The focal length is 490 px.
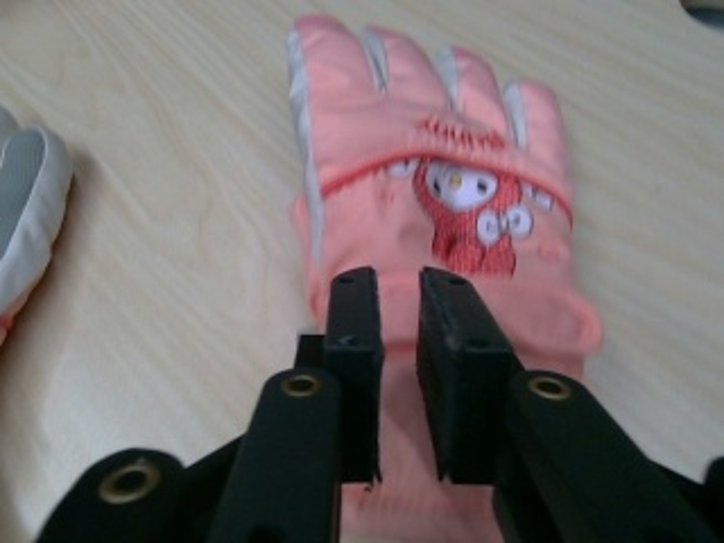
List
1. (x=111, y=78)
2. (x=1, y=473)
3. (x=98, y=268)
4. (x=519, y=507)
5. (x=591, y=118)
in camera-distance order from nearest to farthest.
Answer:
(x=519, y=507) → (x=1, y=473) → (x=98, y=268) → (x=591, y=118) → (x=111, y=78)

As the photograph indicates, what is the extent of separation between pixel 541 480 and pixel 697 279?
16.2 centimetres

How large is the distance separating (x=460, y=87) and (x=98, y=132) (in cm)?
17.0

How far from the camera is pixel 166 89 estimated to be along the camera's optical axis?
24.2cm

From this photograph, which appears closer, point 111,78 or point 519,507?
point 519,507

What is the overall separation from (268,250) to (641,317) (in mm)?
140

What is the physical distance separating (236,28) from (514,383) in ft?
0.840

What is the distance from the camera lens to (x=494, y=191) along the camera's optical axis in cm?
15.5

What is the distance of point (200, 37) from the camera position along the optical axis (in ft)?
0.849

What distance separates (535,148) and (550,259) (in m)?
0.051

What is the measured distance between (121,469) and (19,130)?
21.9cm

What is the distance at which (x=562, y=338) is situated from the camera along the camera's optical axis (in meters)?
0.122

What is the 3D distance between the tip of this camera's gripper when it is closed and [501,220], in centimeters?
5.4

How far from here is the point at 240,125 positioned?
228 millimetres

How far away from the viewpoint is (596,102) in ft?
0.732

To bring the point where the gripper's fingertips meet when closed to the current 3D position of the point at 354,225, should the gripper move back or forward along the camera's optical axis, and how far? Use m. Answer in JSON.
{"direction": "forward", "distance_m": 0.019}

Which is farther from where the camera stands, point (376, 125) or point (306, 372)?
point (376, 125)

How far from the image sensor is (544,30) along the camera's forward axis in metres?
0.247

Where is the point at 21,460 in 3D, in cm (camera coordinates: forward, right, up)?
(16.2, -11.5, -6.4)

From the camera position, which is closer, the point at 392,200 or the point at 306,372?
the point at 306,372

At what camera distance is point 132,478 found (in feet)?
0.187

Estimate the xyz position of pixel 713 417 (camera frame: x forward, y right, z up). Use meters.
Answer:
(0.160, 0.113, -0.047)

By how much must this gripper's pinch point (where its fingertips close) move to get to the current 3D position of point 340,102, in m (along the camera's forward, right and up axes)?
(0.043, -0.012, 0.060)

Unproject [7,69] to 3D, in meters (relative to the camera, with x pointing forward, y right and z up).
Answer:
(0.256, -0.190, 0.109)

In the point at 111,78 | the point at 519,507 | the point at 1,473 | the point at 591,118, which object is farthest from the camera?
the point at 111,78

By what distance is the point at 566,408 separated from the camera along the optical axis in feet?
0.214

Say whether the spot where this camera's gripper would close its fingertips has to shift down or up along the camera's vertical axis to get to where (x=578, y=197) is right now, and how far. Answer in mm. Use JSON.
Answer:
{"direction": "up", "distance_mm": 36}
